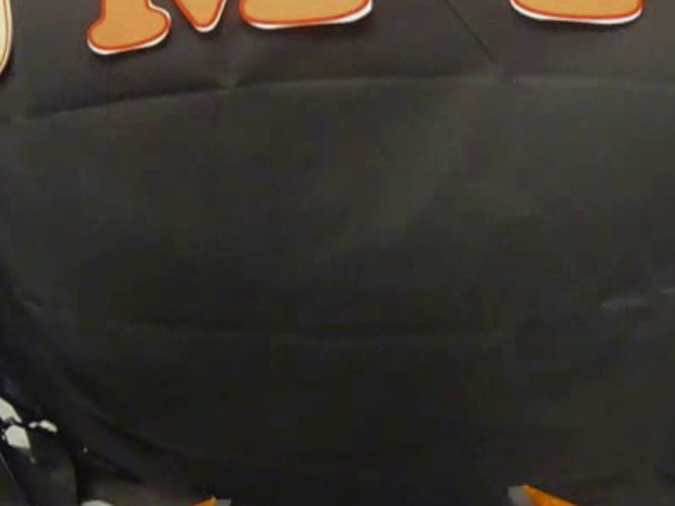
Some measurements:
What distance is point (x=89, y=156) from the camera at?
71.1 cm
What's the z-distance of point (x=7, y=82) from the camera?
67.7 cm
what depth is point (x=583, y=260) at
66.5 cm
Estimate how far point (x=643, y=417) lies from point (x=299, y=171) in the physical scene.
68.3 cm
What depth would a depth sensor at the camera report for point (x=604, y=147)?
60.2 cm
